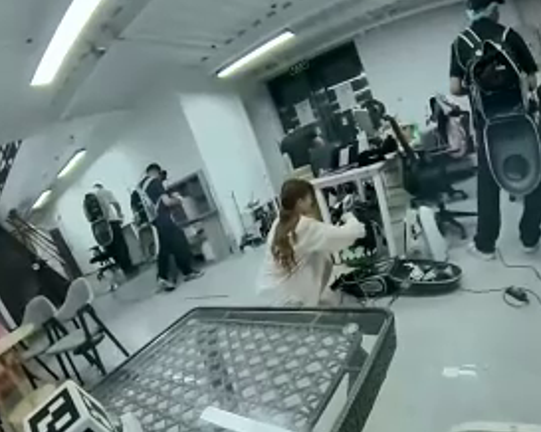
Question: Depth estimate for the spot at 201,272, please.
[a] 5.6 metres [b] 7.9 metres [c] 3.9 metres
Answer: c

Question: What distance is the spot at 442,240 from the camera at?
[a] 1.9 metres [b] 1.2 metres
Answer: a

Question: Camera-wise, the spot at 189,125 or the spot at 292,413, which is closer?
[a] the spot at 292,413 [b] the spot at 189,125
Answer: a

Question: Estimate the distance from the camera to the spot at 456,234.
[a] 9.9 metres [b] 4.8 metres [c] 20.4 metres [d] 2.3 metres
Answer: d

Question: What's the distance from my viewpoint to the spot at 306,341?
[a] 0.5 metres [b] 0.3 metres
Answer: a

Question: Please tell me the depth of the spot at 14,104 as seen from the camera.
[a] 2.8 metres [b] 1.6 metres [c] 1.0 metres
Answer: a

